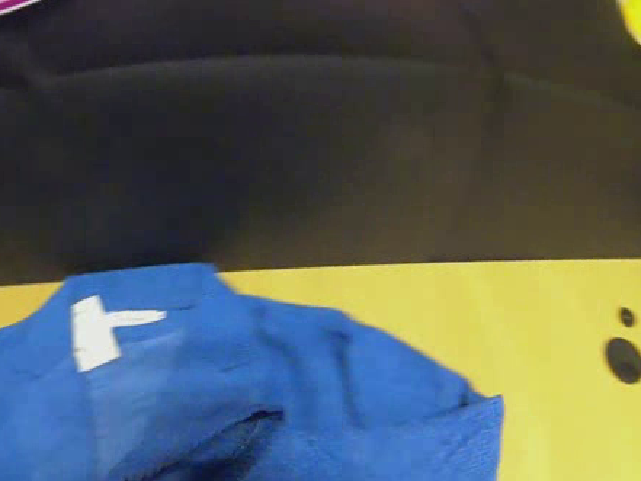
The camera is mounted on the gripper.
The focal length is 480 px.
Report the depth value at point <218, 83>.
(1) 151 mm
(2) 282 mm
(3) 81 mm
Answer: (2)
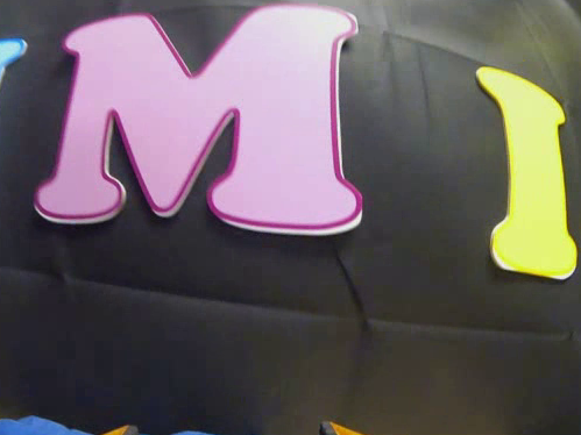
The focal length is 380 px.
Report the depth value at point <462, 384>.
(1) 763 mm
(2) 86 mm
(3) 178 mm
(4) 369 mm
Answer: (4)
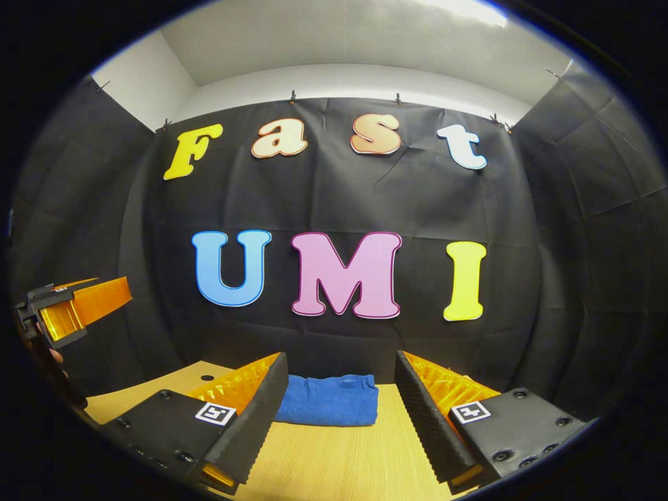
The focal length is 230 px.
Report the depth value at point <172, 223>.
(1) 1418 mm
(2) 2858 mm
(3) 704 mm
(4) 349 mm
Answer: (3)
